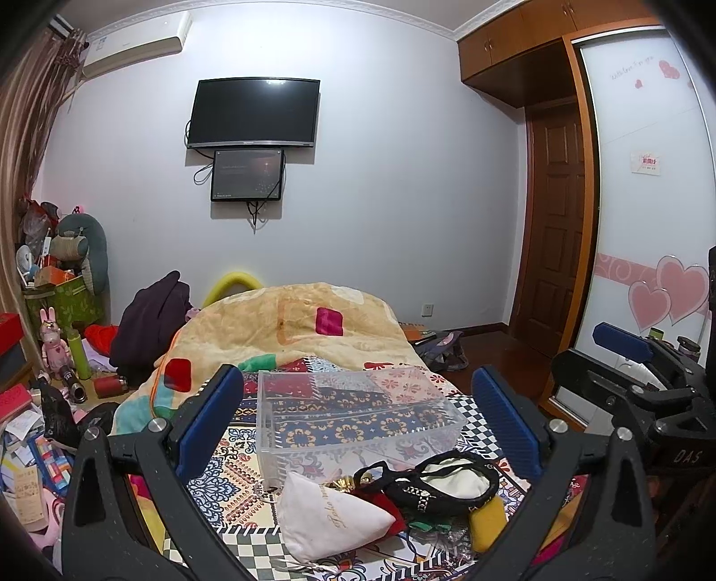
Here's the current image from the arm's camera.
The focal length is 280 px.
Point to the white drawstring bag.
(x=331, y=519)
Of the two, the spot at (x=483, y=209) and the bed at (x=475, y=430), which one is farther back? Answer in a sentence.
I think the spot at (x=483, y=209).
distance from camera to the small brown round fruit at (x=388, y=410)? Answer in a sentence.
There isn't a small brown round fruit in this view.
